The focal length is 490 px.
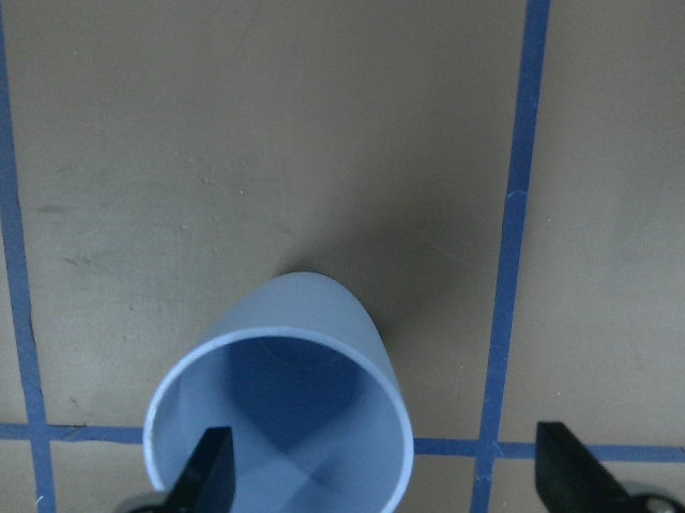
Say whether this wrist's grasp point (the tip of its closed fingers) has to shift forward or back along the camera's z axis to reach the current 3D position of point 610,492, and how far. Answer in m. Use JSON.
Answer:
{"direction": "back", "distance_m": 0.050}

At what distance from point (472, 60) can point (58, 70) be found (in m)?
0.18

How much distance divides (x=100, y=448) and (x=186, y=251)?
0.393ft

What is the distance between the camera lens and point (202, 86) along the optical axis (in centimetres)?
21.8

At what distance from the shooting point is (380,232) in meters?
0.23

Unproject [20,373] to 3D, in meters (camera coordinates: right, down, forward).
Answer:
(-0.167, 0.061, 0.250)

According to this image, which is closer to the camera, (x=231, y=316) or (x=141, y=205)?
(x=231, y=316)

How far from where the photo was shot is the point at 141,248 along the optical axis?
23.5 centimetres

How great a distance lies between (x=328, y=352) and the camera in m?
0.25

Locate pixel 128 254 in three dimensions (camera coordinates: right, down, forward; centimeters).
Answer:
(-10.5, 0.1, 23.5)

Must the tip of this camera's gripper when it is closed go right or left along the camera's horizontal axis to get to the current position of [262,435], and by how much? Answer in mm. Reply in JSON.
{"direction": "left", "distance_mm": 46}

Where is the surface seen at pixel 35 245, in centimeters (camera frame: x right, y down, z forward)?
(-14.9, -0.4, 23.4)

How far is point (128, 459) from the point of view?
10.29 inches

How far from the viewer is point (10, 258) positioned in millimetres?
236

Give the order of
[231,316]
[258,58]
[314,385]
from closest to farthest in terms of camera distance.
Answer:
[231,316] < [258,58] < [314,385]

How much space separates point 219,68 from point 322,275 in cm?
10.4

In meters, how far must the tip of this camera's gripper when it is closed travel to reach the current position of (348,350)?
0.04

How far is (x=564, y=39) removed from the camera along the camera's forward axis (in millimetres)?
213

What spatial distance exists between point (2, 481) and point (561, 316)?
1.006ft

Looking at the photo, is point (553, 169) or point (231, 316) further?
point (553, 169)

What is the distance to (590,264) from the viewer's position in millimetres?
237

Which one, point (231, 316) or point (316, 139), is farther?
point (316, 139)

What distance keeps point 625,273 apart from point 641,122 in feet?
0.23

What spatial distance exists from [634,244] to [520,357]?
0.08 m

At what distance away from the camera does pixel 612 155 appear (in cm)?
22.5

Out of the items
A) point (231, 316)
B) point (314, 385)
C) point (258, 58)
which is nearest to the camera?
point (231, 316)

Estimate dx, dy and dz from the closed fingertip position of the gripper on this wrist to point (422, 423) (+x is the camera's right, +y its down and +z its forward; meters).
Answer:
(0.027, 0.029, 0.097)
